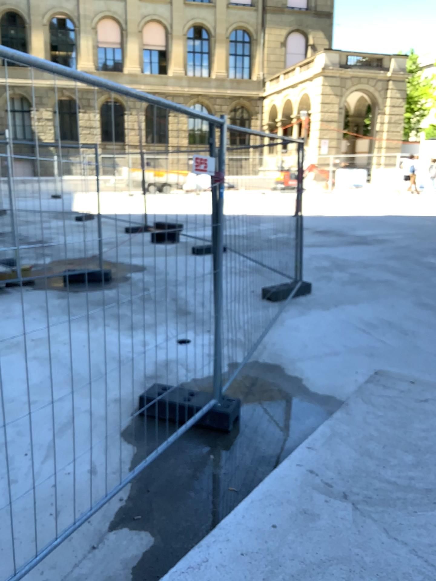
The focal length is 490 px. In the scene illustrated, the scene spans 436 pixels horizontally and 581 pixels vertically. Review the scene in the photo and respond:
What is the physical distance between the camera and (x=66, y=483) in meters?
2.60

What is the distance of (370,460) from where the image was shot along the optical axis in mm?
2697

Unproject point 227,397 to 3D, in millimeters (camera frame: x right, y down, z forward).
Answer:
(59, 788, 3555)

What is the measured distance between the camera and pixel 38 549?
223cm

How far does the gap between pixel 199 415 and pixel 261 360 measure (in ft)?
4.20

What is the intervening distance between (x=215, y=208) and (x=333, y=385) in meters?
1.77

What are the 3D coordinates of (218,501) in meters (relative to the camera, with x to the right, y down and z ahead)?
(0.00, 1.11, 2.54)

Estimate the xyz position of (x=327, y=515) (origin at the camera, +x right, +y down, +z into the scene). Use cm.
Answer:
(49, 103, 223)

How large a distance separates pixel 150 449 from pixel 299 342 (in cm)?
216

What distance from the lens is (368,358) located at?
434 cm

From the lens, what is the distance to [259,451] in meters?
2.99

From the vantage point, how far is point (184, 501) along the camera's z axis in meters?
2.53

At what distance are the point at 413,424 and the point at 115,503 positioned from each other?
1.90 m

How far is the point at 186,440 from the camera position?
3.08 meters

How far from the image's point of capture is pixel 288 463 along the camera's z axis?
2643 mm

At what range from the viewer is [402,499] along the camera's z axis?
2.37m
